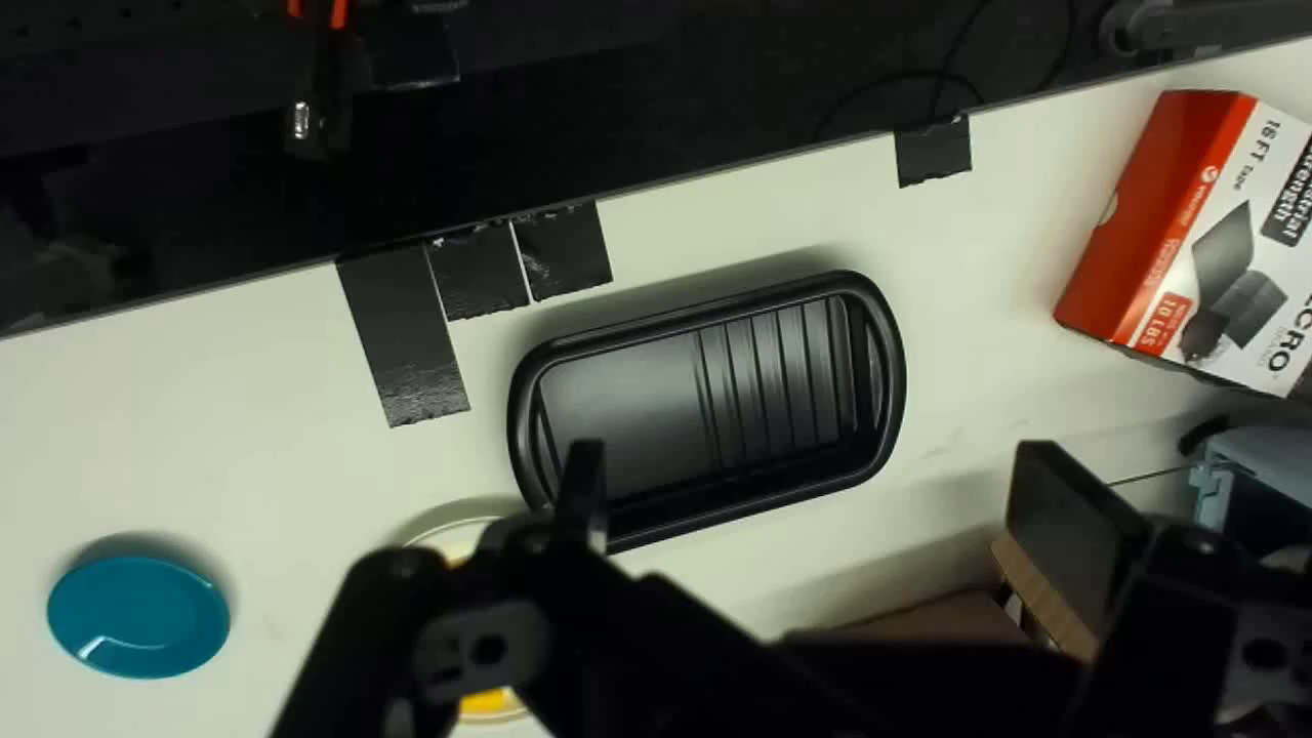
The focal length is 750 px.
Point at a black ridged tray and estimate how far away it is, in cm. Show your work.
Pixel: (707, 401)
Endpoints: (512, 466), (904, 358)
Size in the image = √((904 - 512)² + (466 - 358)²) = 407 px
Real size ≈ 25.5 cm
Distance from the camera = focal length × real size / size in the image = 750 × 25.5 / 407 = 47.0 cm
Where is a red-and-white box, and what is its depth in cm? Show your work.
Pixel: (1178, 245)
Endpoints: (1174, 364), (1261, 101)
Size in the image = √((1261 - 1174)² + (364 - 101)²) = 277 px
Real size ≈ 16.1 cm
Distance from the camera = focal length × real size / size in the image = 750 × 16.1 / 277 = 43.6 cm
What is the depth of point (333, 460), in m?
0.462
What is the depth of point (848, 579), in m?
0.581
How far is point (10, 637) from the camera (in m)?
0.464
